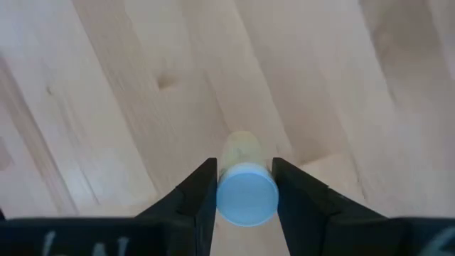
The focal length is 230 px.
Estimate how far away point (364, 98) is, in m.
0.195
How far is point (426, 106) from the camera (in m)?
0.188
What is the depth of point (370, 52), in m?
0.189
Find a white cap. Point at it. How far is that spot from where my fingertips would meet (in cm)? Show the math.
Where the fingertips would meet: at (249, 164), depth: about 10.9 cm
White cap: at (247, 193), depth: about 9.0 cm
Ahead = object depth - fingertip depth = 9.0 - 10.9 = -1.9 cm
Right of the fingertips: about -0.3 cm
Down from the fingertips: about 0.8 cm
Straight-line distance = sqrt(ahead^2 + right^2 + down^2) = sqrt((-1.9)^2 + (-0.3)^2 + 0.8^2) = 2.1 cm
